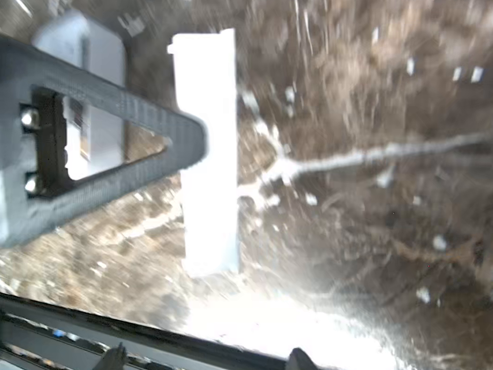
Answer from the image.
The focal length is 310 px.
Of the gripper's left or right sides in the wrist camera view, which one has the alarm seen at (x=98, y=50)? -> left
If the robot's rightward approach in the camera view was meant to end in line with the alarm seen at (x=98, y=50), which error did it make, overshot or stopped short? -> overshot
